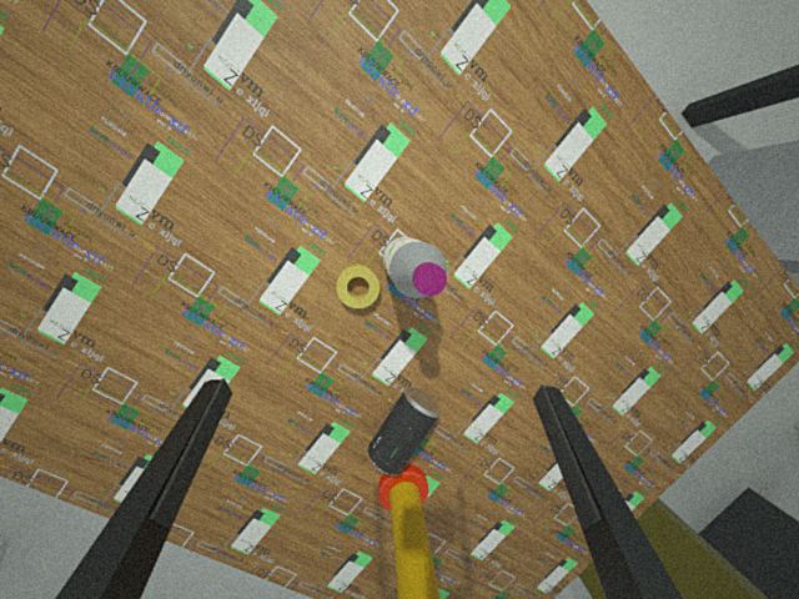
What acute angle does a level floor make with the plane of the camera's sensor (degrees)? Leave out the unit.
16

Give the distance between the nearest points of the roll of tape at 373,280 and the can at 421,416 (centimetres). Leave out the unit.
15

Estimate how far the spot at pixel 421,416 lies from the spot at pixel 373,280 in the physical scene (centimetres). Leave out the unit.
21

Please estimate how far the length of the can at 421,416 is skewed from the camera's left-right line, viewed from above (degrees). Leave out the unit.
59

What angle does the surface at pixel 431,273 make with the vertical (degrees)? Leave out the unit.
90

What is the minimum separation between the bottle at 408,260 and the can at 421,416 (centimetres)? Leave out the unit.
17

